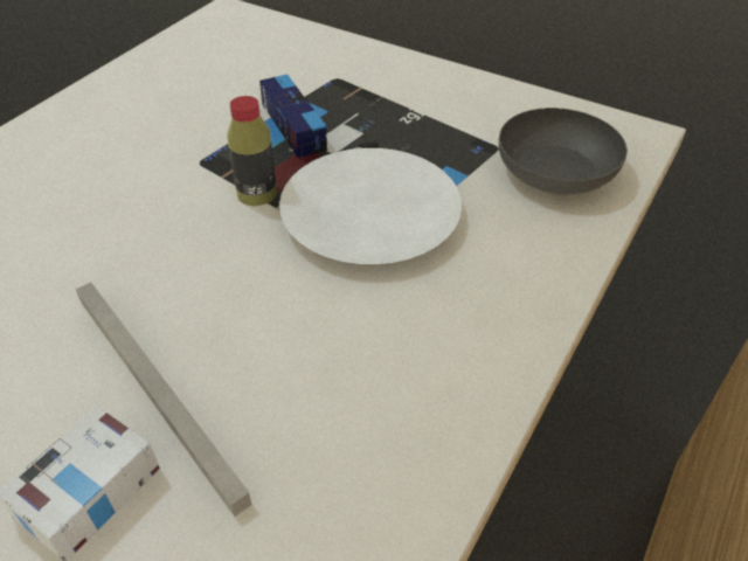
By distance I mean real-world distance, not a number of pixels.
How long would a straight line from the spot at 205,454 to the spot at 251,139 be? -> 0.337 m.
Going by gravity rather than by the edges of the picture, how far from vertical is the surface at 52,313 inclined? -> 90°.
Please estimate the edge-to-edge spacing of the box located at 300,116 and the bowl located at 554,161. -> 0.203 m.
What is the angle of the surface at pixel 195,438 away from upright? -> 90°.
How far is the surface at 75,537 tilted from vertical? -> 0°.
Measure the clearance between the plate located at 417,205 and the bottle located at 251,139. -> 0.014 m.
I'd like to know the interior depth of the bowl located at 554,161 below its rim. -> 0.036 m.
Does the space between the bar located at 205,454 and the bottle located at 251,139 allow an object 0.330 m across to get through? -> Nope.
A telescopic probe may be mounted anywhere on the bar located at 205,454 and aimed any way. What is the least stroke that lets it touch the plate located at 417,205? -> 0.189 m.
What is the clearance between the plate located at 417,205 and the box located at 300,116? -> 0.033 m.
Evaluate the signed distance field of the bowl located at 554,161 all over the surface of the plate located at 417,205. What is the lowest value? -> 0.065 m.
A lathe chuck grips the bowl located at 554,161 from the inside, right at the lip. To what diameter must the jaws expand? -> 0.142 m.
